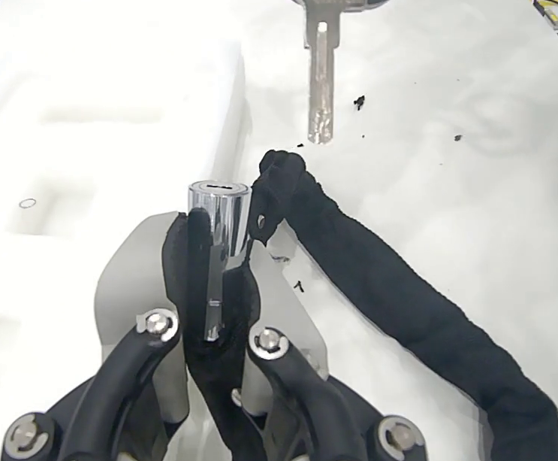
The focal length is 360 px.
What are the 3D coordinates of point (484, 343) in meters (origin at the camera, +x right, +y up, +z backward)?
(0.095, -0.052, -0.177)

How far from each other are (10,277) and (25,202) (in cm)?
5.6

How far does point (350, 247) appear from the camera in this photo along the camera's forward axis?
0.682ft

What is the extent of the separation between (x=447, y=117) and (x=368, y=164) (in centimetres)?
7.6

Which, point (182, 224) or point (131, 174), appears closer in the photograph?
point (182, 224)

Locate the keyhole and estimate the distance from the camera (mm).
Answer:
(222, 187), 104 mm

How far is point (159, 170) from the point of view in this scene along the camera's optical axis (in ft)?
0.696

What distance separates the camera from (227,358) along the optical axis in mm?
108

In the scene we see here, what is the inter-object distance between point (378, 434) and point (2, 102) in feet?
1.085

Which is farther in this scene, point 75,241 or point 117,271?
point 75,241

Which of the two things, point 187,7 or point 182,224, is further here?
point 187,7

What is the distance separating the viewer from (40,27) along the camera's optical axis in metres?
0.375

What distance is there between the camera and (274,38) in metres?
0.346

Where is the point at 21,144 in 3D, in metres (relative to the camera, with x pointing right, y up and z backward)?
(-0.183, 0.063, -0.231)

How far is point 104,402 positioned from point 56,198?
197mm

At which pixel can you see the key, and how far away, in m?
[320,72], 0.107 m

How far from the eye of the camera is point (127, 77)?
0.866 feet

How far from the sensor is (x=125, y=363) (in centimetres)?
7.1

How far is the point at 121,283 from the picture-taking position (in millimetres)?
83
